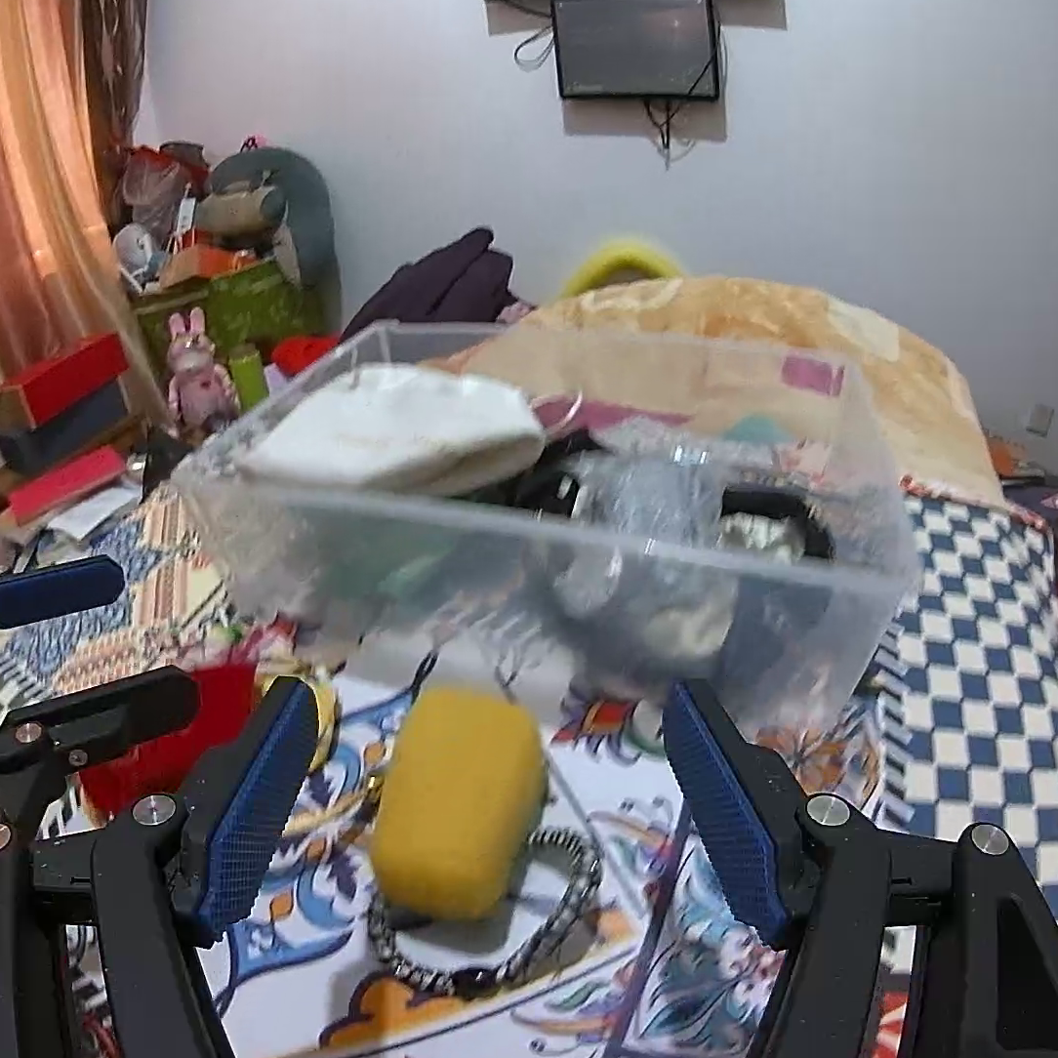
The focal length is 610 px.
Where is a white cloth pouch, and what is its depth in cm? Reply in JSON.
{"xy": [397, 446], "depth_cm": 22.7}
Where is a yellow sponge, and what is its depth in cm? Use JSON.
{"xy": [461, 797], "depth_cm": 14.0}
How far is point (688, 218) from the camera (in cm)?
133.6
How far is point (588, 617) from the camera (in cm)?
18.2
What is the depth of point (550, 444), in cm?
25.6
